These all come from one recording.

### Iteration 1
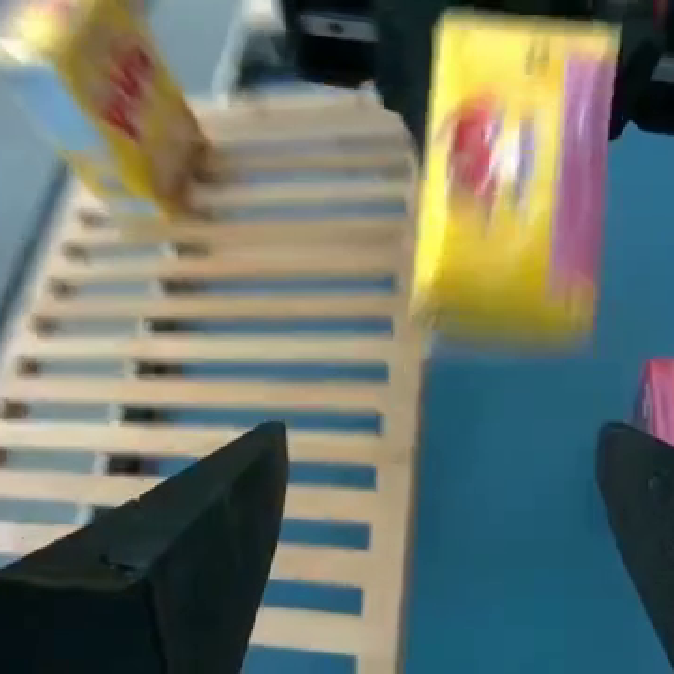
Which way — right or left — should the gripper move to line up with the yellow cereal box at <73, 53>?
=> Left
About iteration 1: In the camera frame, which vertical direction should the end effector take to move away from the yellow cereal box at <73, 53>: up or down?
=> Down

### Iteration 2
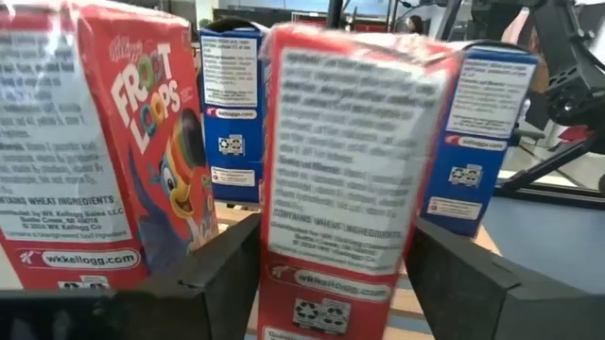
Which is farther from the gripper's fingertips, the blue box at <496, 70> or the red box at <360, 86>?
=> The blue box
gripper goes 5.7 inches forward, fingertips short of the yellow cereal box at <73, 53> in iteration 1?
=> Yes
